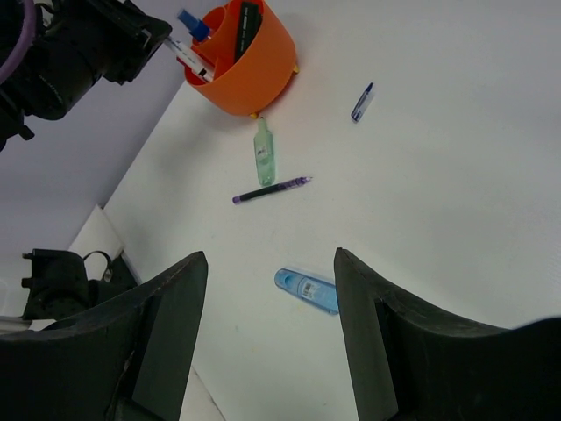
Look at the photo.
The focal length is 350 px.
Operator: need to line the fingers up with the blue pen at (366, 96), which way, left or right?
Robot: right
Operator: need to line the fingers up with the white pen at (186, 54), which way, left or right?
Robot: left
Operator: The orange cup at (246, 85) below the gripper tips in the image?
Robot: no
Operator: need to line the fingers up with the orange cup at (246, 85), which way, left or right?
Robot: left
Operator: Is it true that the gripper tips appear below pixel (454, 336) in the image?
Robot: no
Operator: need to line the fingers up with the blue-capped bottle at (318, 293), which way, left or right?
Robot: right
